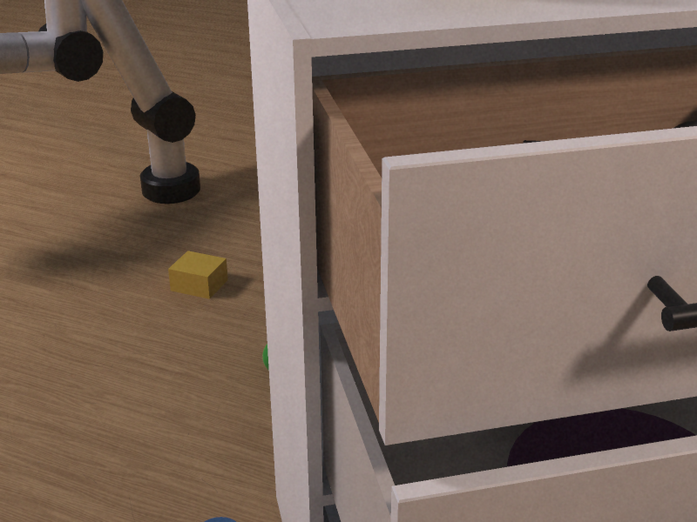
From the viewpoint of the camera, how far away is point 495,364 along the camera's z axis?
18.40 inches

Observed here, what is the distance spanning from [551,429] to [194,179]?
88.3 cm

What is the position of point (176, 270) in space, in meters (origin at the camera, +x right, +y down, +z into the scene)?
(-0.216, 0.011, 1.226)

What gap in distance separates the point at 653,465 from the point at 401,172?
8.24 inches

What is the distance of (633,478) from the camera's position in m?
0.49

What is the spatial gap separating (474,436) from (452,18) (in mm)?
315

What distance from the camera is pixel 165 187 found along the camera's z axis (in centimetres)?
144.3

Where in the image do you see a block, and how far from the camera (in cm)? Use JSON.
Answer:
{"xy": [198, 274], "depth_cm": 121.6}

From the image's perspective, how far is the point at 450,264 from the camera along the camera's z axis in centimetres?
43.3

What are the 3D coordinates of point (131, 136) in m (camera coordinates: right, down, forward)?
(-0.376, -0.216, 1.689)

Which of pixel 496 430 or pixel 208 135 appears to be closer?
pixel 496 430

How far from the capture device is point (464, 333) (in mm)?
454

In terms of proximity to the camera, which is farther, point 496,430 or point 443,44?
point 496,430

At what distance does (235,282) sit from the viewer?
49.70 inches

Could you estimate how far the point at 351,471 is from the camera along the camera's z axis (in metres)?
0.59

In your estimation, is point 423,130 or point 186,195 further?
point 186,195

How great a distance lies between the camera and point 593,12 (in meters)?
0.56

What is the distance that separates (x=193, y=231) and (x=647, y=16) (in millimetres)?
920
